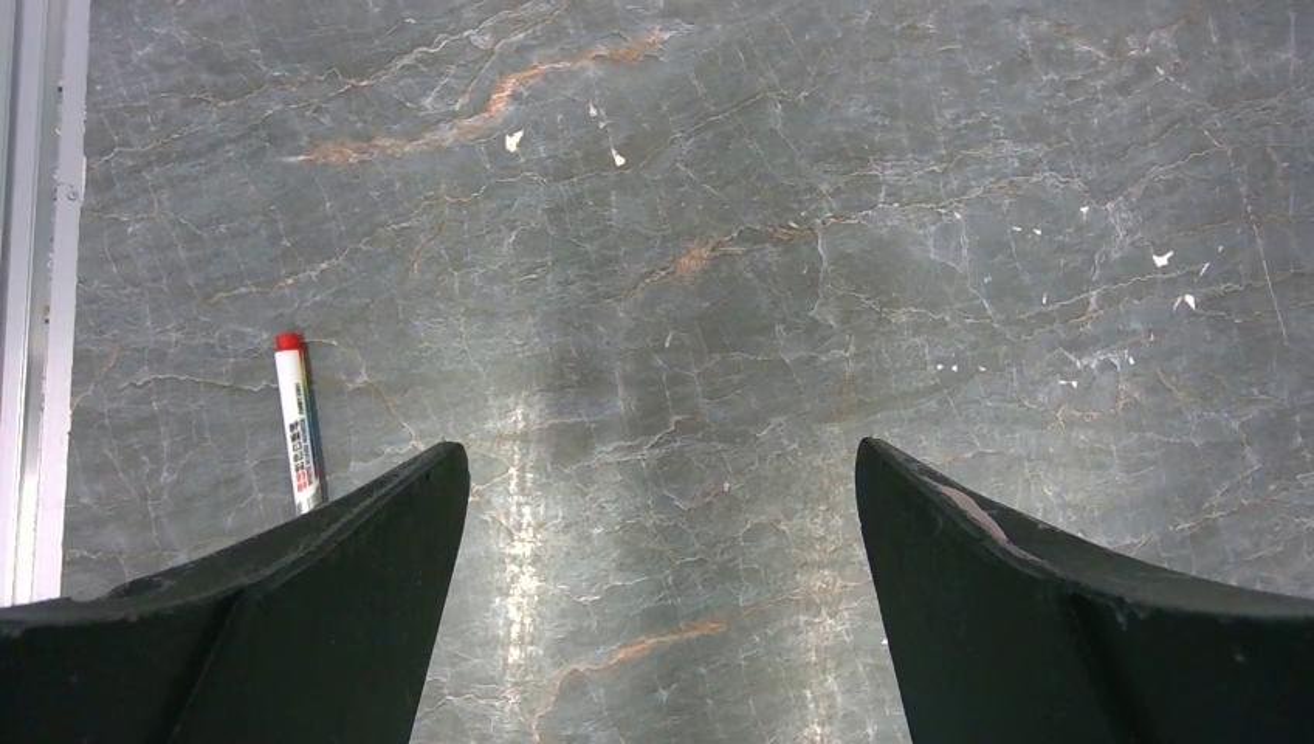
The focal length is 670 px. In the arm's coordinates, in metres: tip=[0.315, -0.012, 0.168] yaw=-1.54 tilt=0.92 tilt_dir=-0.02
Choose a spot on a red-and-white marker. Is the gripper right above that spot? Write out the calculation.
Red-and-white marker: pixel (288, 347)
Where the gripper would land: (641, 429)
Offset right in the image ≈ -0.152 m
Offset up in the image ≈ 0.037 m
Image right, in the arm's axes = (cos(yaw), sin(yaw)) = (cos(-1.54), sin(-1.54)) = (0.031, -1.000)
Image up, in the arm's axes = (-sin(yaw), cos(yaw)) = (1.000, 0.031)
Move = offset right × image right + offset up × image up = -0.152 × (0.031, -1.000) + 0.037 × (1.000, 0.031) = (0.032, 0.153) m
New position = tip + move = (0.315, -0.012) + (0.032, 0.153) = (0.347, 0.141) m
Length of the move = √(0.032² + 0.153²) = 0.156 m
Lined up (within 0.02 m)? 0.156 ≥ 0.02, so no
